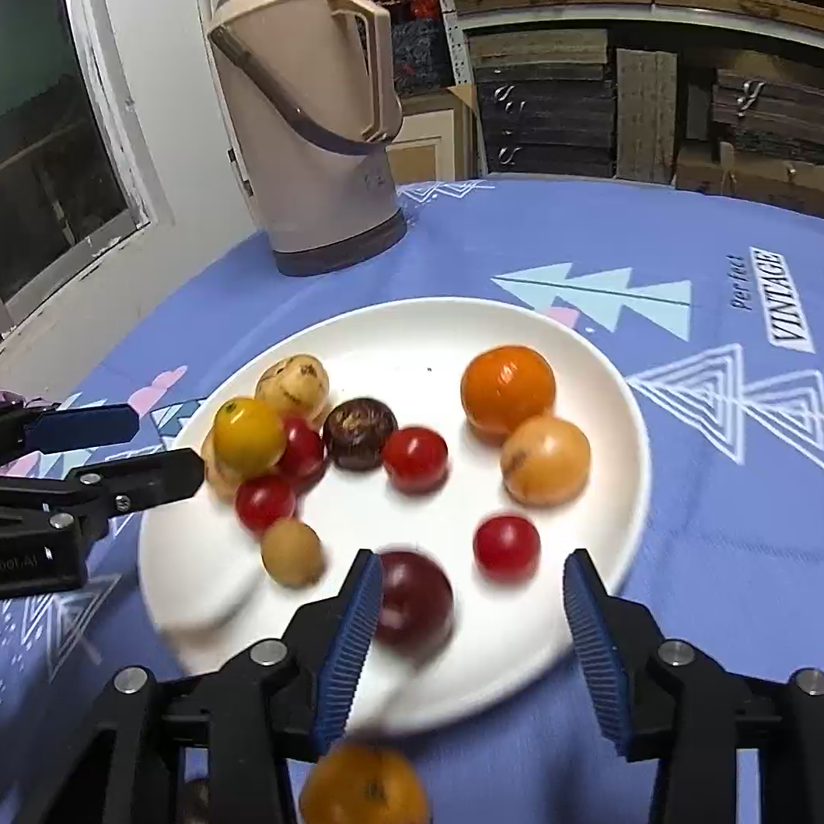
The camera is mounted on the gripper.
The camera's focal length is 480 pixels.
Query: need width of the small round tan fruit near <545, 456>
Tell me briefly.
Result: The small round tan fruit near <545, 456> is roughly 3.9 cm across.
Query: Where along the depth axis is the yellow fruit near <246, 432>, counting from the camera? Tell me briefly.
Result: The z-distance from the camera to the yellow fruit near <246, 432> is 19.6 cm.
